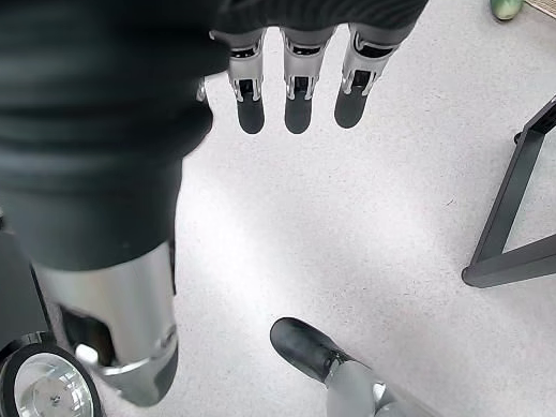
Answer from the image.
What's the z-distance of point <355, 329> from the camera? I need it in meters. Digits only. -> 0.583
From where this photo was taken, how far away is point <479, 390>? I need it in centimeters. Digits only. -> 53.9
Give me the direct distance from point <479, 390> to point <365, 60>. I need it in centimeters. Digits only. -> 57.9
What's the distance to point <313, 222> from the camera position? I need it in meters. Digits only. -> 0.663
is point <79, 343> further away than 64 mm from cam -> yes
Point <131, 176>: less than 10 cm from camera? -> yes
